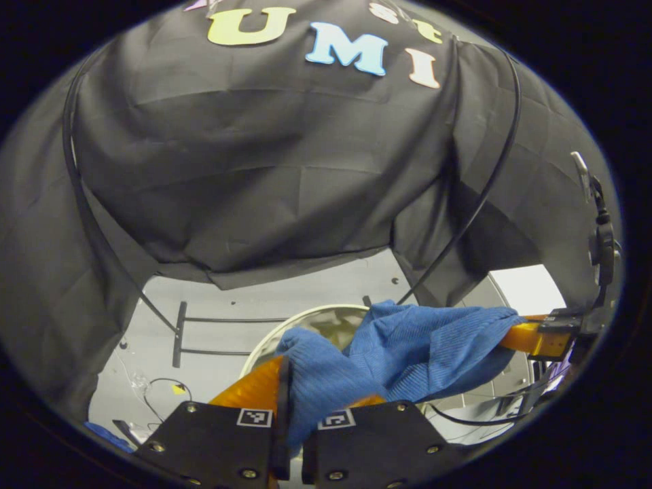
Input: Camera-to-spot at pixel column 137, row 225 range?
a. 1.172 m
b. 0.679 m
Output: b
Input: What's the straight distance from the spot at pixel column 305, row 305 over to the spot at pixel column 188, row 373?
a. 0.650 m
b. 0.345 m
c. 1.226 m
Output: a
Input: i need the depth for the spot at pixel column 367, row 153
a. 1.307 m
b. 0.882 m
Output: b
